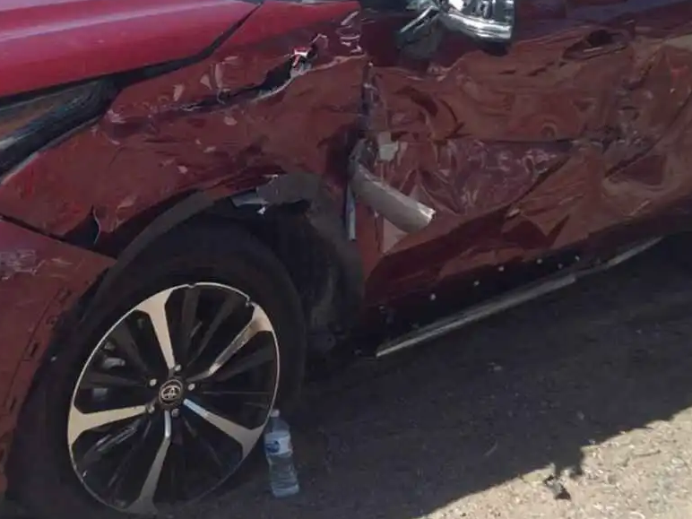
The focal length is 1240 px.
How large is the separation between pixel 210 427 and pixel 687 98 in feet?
6.88

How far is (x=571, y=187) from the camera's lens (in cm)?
388

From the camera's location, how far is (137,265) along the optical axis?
269cm

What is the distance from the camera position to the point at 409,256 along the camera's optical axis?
339 centimetres

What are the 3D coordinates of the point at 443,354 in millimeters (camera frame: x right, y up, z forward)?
(319, -315, 4231)

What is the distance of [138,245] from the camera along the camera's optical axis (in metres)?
2.63

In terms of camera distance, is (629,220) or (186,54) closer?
(186,54)

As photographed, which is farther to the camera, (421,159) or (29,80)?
(421,159)

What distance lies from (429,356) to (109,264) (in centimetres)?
183

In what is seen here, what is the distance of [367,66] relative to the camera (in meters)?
3.07

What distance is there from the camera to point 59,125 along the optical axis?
8.10 ft

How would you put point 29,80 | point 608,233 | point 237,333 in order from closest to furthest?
point 29,80 → point 237,333 → point 608,233

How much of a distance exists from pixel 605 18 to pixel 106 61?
1809mm

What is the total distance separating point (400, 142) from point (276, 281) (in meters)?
0.50

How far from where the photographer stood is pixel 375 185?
10.3 feet

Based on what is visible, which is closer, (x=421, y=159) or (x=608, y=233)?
(x=421, y=159)

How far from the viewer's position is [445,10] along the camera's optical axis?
3130 millimetres

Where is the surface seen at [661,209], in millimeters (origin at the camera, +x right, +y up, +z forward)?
(1076, 178, 4409)

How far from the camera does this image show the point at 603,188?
4030mm

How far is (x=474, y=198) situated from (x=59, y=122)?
1403mm

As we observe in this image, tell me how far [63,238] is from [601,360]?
2.40 m

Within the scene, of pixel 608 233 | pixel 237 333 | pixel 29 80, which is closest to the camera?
pixel 29 80

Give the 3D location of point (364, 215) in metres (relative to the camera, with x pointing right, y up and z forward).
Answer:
(0.04, 0.11, 3.16)
